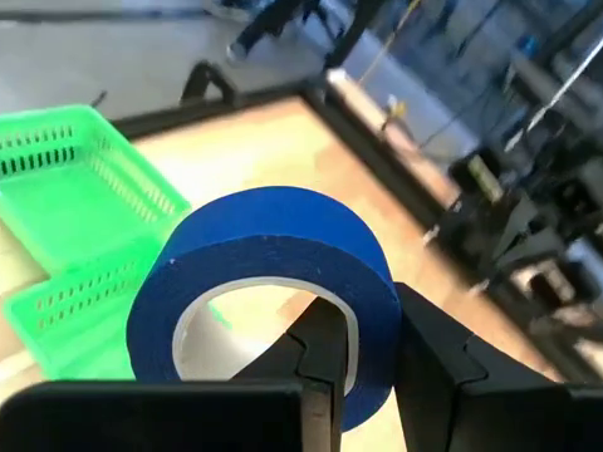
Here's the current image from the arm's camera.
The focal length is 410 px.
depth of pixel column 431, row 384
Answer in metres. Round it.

Somewhere near 0.07 m.

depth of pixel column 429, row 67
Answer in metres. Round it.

Somewhere near 3.09 m.

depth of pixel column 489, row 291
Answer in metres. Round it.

Somewhere near 0.61 m.

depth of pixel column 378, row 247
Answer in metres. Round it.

Somewhere near 0.10 m.

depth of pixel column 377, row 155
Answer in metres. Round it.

Somewhere near 0.69 m.

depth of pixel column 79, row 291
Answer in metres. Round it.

Somewhere near 0.30 m.

